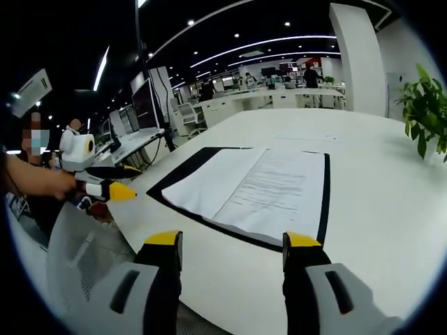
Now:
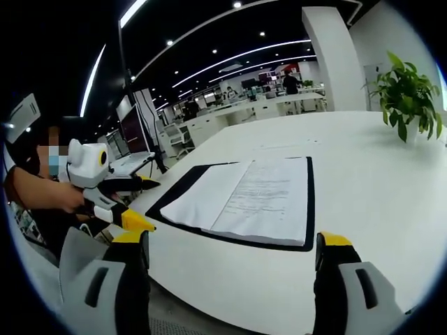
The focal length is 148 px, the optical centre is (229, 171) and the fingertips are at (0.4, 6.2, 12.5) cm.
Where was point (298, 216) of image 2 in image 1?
[311, 218]
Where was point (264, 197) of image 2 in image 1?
[275, 191]
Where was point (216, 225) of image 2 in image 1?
[220, 215]
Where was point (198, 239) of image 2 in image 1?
[199, 227]
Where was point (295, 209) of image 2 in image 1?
[308, 209]
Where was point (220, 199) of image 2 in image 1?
[227, 187]
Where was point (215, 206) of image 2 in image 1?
[221, 194]
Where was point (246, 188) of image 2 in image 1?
[257, 178]
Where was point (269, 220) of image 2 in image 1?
[279, 218]
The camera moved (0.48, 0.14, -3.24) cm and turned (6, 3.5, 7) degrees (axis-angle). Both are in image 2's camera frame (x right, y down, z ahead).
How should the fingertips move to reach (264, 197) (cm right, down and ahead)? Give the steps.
Same point in image 1: (275, 191)
Lens distortion: small
With the camera's turn undone = (275, 191) rotated by (-6, -3.5, -7) degrees = (269, 201)
Shift in x = 269 − 264 = 5 px, too small to triangulate
Depth ≈ 31.7 cm
Right of the camera ≈ 7.7 cm
Down from the camera ≈ 5.9 cm
From the fingertips = (right, down, depth) − fingertips = (7.7, 5.9, 31.7) − (0.4, 6.2, 12.5) = (7.3, -0.3, 19.2) cm
Between the fingers? no
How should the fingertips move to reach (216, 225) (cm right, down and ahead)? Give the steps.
Same point in image 1: (220, 215)
Lens distortion: small
With the camera's turn undone = (220, 215) rotated by (-6, -3.5, -7) degrees = (217, 234)
Shift in y = 234 − 225 = 9 px, too small to triangulate
Depth ≈ 29.1 cm
Right of the camera ≈ -2.6 cm
Down from the camera ≈ 11.1 cm
From the fingertips = (right, down, depth) − fingertips = (-2.6, 11.1, 29.1) − (0.4, 6.2, 12.5) = (-3.0, 4.9, 16.6) cm
Between the fingers? no
